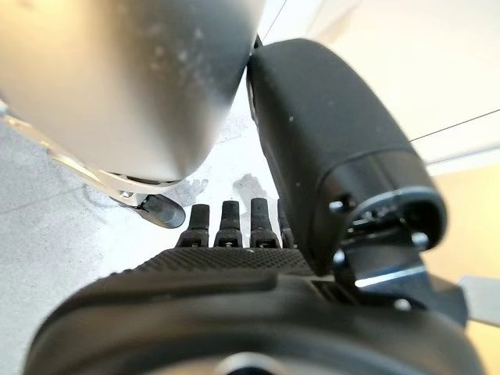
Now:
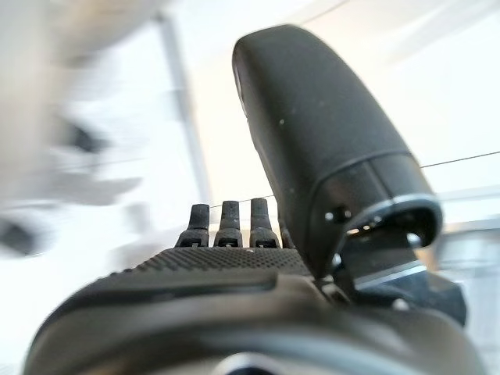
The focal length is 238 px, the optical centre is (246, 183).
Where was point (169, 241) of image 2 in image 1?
hidden
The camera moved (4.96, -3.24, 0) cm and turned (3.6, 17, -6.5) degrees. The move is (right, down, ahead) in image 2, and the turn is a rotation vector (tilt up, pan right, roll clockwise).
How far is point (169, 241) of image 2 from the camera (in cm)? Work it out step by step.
Match in image 1: hidden, so can't triangulate
Depth ≈ 59.9 cm
